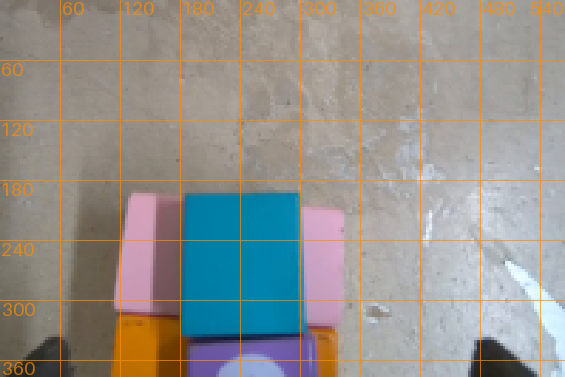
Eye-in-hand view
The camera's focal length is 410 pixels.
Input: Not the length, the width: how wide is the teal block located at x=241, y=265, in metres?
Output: around 0.028 metres
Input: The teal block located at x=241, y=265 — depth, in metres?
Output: around 0.095 metres
